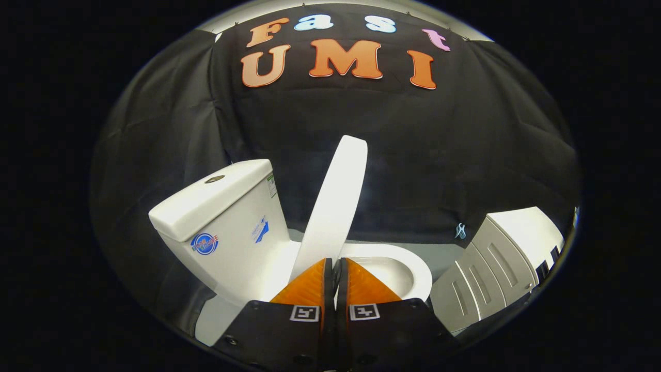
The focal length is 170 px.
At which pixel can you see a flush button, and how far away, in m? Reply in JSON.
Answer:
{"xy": [214, 179], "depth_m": 0.304}

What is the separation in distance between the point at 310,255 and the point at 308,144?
0.930 metres

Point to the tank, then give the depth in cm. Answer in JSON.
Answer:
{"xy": [222, 217], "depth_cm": 25.7}

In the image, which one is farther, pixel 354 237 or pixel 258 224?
pixel 354 237

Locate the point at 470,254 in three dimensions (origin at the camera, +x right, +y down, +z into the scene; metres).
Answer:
(0.578, 0.305, 0.505)

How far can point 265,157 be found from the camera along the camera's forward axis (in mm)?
1058

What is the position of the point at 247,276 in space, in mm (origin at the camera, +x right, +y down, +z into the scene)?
(-208, 225, 312)

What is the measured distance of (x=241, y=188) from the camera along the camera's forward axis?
0.321 metres

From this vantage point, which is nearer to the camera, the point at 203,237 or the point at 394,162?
the point at 203,237

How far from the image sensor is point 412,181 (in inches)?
39.83

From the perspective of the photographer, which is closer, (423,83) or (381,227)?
(423,83)

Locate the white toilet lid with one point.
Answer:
[335, 196]

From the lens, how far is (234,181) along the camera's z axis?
29.9 centimetres

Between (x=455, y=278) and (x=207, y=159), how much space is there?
62.93 inches

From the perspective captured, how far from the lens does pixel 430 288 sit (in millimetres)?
395

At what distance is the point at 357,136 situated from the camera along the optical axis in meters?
0.917

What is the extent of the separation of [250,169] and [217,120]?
3.048 feet

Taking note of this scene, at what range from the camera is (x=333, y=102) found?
2.713 feet

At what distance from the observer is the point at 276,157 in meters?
1.048

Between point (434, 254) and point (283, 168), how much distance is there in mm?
1296
